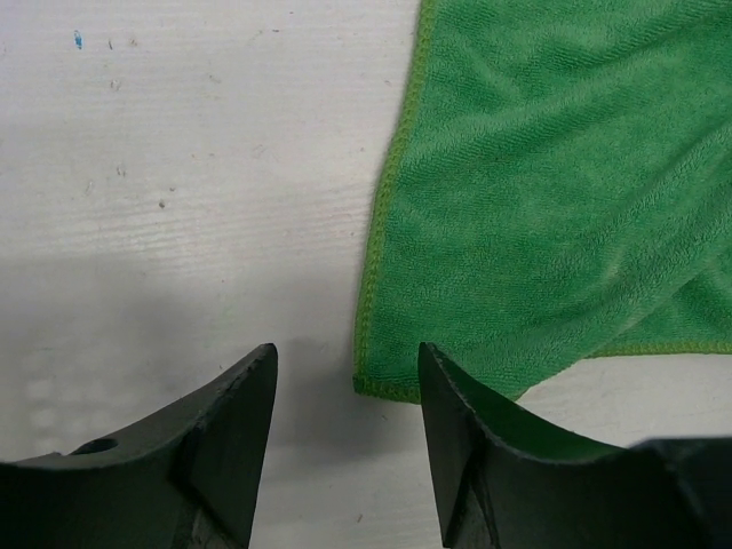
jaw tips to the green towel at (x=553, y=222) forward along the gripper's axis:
5.1 centimetres
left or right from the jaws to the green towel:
right
